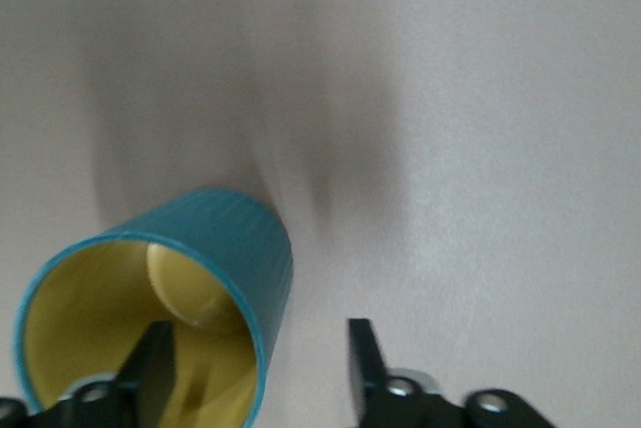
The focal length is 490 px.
**In 3D, how far are the fingertips from the cup? Tell me briefly.**
From the end effector fingertips to the cup it is 4.8 centimeters.

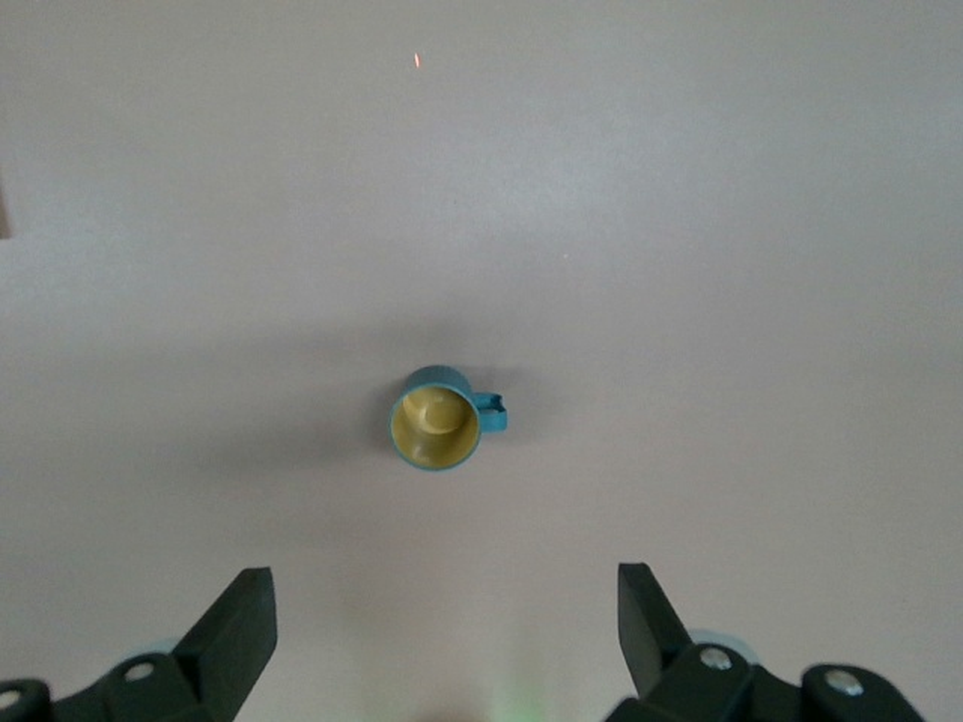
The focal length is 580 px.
**In 3D, how far are the fingertips from the mug? Tell me briefly.**
From the end effector fingertips to the mug it is 43.7 centimeters.

